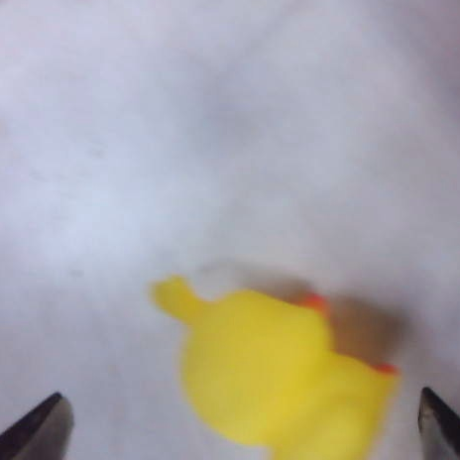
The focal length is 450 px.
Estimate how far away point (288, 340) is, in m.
0.101
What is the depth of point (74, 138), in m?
0.157
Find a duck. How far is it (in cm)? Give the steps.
Position in the image: (272, 376)
Opposite edges: (180, 360), (390, 398)
Span in the image = √((390 - 180)² + (398 - 360)²) = 213 px
Physical span ≈ 5.0 cm
Depth = focal length · physical span / span in the image = 450 · 5.0 / 213 = 10.6 cm
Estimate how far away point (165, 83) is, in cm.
14.9
